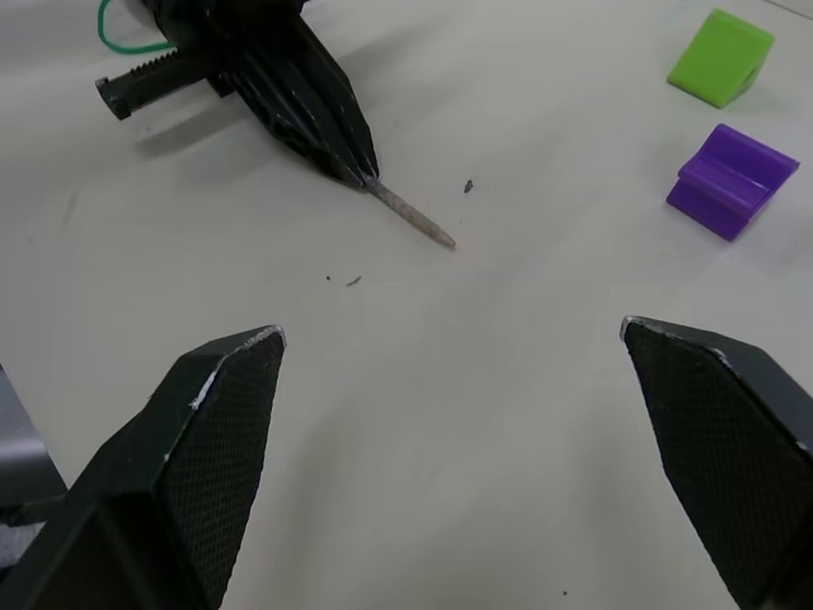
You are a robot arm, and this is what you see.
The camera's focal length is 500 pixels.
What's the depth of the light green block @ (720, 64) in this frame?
I'd estimate 0.220 m.
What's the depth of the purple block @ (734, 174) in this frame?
I'd estimate 0.175 m.
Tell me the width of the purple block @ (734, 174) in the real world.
It's about 0.029 m across.
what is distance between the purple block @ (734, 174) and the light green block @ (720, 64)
That's roughly 0.080 m.
